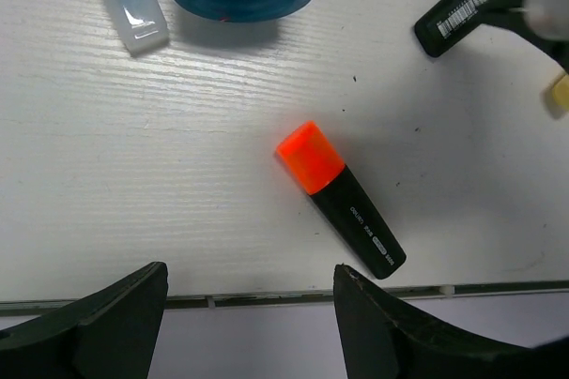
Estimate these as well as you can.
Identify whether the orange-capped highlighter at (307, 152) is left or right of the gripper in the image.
right
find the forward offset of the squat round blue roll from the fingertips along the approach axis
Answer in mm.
114
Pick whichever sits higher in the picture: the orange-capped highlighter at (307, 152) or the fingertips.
the orange-capped highlighter at (307, 152)
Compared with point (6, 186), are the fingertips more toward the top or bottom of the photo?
bottom
